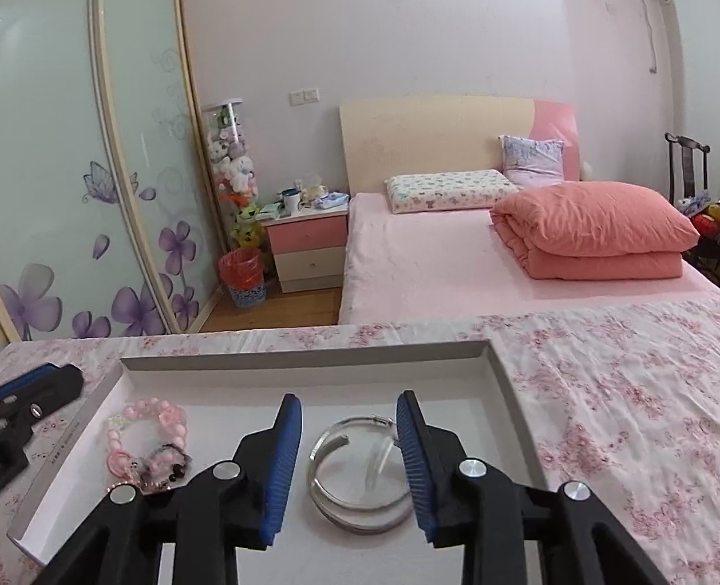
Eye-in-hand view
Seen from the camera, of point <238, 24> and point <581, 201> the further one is point <238, 24>.
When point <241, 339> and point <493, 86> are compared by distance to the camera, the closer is point <241, 339>.
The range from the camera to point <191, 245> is one hundred eighty-three centimetres.
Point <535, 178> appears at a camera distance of one hundred seventy-five centimetres.
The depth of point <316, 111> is one hundred ninety-one centimetres.
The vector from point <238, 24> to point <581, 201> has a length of two hundred ten centimetres.
